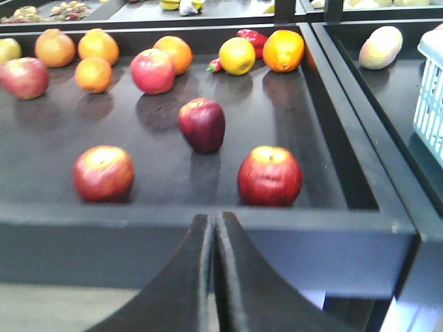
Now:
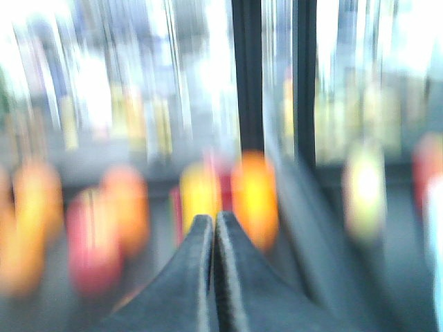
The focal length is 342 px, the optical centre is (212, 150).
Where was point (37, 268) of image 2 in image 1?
[106, 89]
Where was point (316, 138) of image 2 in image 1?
out of view
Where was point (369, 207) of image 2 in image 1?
[383, 53]
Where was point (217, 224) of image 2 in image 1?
on the gripper
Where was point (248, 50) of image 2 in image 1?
out of view
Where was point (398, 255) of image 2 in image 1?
[399, 89]
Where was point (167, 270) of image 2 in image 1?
on the gripper
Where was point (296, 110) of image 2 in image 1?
out of view
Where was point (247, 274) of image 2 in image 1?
on the gripper
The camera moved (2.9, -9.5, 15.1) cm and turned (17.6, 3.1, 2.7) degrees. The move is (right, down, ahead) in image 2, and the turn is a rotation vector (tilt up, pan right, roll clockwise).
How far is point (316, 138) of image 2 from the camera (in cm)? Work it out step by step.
Same point in image 1: out of view, so can't triangulate
Estimated depth ~ 90.6 cm
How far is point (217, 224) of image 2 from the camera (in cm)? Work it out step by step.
Same point in image 1: it moves with the camera, so can't triangulate
Estimated depth ~ 10.6 cm
